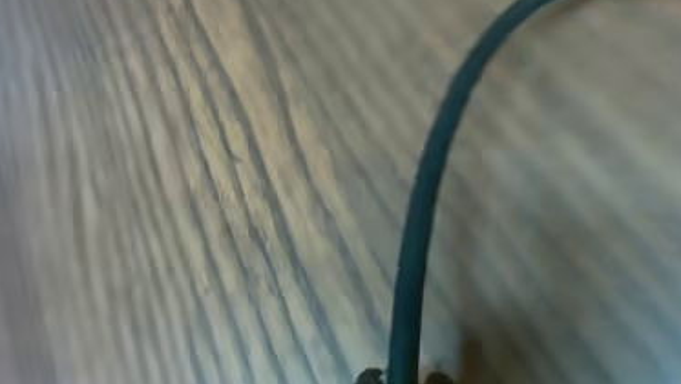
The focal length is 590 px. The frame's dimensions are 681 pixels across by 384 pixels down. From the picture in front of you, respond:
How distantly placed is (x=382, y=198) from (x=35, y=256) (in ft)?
0.27

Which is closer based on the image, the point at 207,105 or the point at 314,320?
the point at 314,320

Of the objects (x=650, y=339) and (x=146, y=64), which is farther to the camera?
(x=146, y=64)

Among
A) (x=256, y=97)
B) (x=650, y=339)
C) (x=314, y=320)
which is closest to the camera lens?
(x=650, y=339)

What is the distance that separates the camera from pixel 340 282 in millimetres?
123

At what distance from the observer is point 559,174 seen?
116 millimetres

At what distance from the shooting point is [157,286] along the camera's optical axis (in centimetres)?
13.5

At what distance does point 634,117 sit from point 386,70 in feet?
0.18

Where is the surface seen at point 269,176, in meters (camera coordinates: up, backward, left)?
(0.003, -0.135, 0.015)

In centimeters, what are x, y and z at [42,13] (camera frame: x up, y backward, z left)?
(4.8, -17.1, 8.0)

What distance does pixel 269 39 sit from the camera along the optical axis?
0.480 feet

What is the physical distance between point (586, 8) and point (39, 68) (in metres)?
0.14

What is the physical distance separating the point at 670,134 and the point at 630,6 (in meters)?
0.03

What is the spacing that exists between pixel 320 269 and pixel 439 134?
0.123 feet

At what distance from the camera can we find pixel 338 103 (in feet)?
0.44

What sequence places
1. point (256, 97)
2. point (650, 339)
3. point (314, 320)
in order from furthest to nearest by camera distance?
1. point (256, 97)
2. point (314, 320)
3. point (650, 339)

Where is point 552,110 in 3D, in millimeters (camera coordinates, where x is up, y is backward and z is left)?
(17, -120, -45)

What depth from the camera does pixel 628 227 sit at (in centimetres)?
10.8

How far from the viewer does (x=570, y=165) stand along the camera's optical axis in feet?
0.38

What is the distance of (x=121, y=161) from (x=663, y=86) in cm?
12.3

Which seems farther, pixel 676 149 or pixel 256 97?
pixel 256 97

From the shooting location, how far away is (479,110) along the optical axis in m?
0.12

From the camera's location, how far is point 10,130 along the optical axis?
0.528 feet
